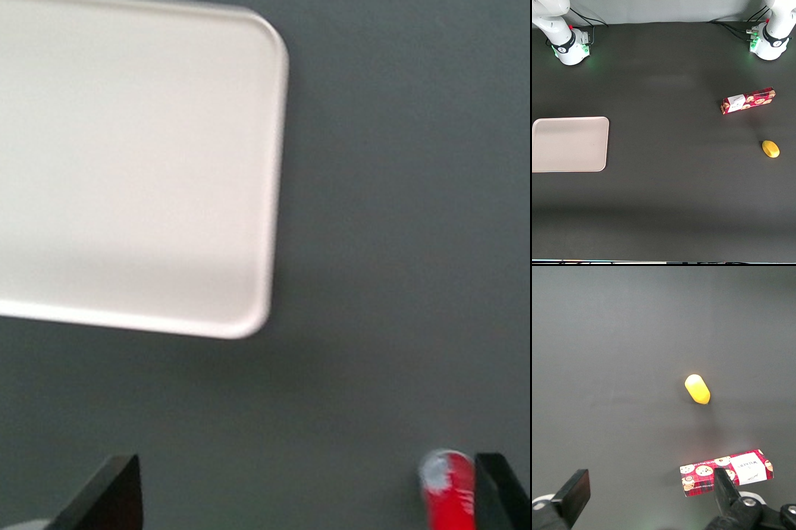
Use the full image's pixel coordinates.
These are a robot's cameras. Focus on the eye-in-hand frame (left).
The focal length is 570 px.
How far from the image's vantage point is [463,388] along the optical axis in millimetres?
507

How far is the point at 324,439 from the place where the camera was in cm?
53.8

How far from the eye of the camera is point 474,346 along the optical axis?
49.3cm

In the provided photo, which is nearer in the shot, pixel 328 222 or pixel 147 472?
pixel 328 222

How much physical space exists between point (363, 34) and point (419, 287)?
211 millimetres

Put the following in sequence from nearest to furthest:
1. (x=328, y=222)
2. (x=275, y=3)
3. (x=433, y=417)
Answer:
1. (x=275, y=3)
2. (x=328, y=222)
3. (x=433, y=417)

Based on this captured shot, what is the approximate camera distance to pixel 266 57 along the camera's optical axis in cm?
43.9

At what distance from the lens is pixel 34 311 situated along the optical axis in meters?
0.512

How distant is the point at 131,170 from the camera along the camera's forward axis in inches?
18.67

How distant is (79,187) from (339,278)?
0.744ft

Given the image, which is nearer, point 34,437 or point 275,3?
point 275,3

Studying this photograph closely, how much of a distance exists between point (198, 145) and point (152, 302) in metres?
0.140

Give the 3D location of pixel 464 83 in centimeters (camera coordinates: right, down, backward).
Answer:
(15.6, -14.3, -42.7)

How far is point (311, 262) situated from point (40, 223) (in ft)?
0.747

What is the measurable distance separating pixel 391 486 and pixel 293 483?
0.097 meters

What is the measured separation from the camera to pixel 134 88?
45.8 centimetres

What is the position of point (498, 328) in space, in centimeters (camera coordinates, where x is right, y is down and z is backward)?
(20.9, 5.7, -48.6)

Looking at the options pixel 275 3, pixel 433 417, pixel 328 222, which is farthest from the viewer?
pixel 433 417

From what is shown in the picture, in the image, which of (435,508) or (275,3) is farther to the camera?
(435,508)

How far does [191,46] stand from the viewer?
0.444 meters

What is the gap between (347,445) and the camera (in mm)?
537

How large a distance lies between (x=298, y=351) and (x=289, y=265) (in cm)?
8.4

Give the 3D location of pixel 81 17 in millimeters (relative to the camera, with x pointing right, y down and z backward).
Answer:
(-138, -188, -448)
